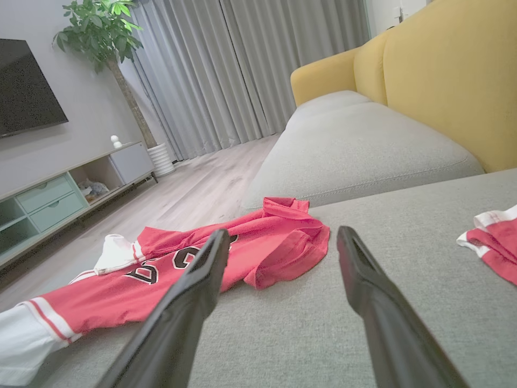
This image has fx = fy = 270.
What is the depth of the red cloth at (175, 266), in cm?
31.4
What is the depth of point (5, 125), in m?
1.872
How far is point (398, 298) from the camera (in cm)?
7.4
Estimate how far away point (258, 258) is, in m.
0.288
